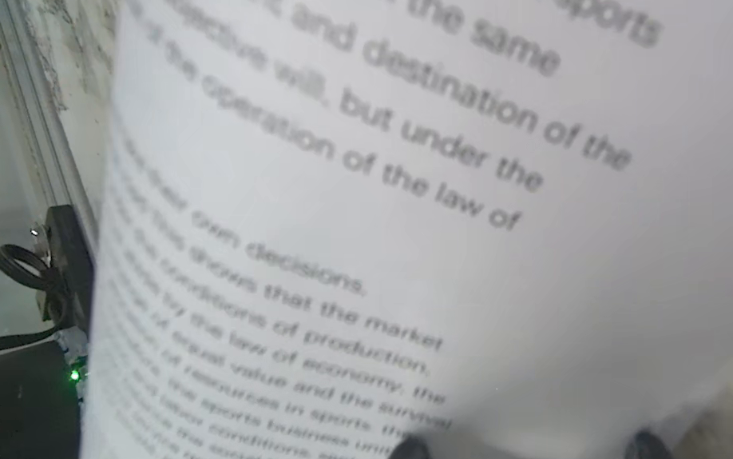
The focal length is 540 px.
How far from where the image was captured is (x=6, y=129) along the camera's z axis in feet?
1.593

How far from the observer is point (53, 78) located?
38.5cm

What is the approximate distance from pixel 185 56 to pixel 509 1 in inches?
1.54

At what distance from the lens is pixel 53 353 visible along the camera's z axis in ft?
1.112

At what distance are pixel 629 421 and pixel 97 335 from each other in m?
0.101

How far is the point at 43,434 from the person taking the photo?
12.98 inches

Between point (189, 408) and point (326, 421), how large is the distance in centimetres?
2.5

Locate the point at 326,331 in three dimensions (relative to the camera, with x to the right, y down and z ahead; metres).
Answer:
(-0.005, 0.014, 0.089)

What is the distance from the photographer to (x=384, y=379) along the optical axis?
0.093 m

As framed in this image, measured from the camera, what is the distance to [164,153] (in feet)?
0.265

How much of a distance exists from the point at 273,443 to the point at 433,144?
69mm

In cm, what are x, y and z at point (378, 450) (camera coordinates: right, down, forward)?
(0.4, 3.7, 10.4)

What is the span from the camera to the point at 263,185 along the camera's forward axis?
7.3 cm

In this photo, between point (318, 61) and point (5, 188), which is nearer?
point (318, 61)

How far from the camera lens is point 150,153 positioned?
0.083 metres

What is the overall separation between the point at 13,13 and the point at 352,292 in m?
0.447

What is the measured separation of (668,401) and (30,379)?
323 millimetres

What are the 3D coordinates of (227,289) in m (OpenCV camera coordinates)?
(-0.019, 0.008, 0.089)

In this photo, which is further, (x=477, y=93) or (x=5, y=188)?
(x=5, y=188)

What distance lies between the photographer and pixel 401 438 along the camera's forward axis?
101 millimetres
